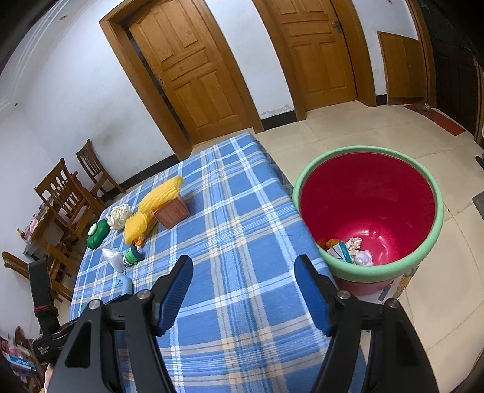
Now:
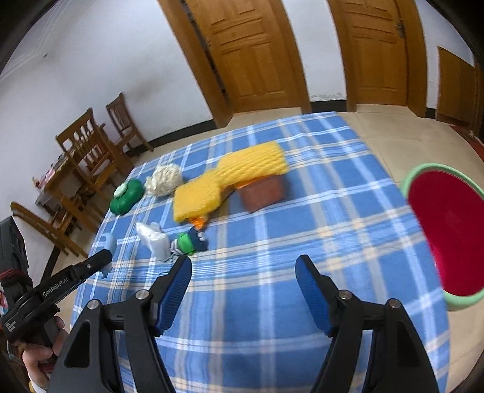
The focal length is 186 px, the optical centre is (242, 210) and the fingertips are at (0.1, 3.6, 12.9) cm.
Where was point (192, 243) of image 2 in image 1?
[134, 255]
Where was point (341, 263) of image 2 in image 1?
[218, 251]
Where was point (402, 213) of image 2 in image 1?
[278, 203]
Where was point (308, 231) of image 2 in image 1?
[200, 234]
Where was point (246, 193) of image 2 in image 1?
[159, 216]
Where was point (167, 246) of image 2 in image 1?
[121, 261]
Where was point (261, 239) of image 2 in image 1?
[172, 245]
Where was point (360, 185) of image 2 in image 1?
[245, 191]
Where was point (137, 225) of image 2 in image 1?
[103, 250]
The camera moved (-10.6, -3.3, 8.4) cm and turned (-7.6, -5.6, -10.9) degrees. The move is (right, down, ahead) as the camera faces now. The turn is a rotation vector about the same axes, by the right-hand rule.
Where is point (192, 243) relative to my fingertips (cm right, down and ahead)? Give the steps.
Same point in image 1: (134, 255)
Lens distortion: too large to triangulate
Depth: about 20.7 cm
Right of the camera: about -5.8 cm
Down from the camera: about 3.8 cm
From the fingertips = (right, down, depth) - fingertips = (-5.8, 3.8, 20.7) - (0.1, 3.6, 12.9) = (-5.9, 0.2, 7.8) cm
Between the fingers? no
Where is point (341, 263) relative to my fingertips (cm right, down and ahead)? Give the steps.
Same point in image 1: (218, 251)
Lens distortion: too large to triangulate
Depth: about 15.1 cm
Right of the camera: about 9.2 cm
Down from the camera: about 5.0 cm
From the fingertips = (right, down, depth) - fingertips = (9.2, 5.0, 15.1) - (0.1, 3.6, 12.9) = (9.1, 1.4, 2.2) cm
Between the fingers? no
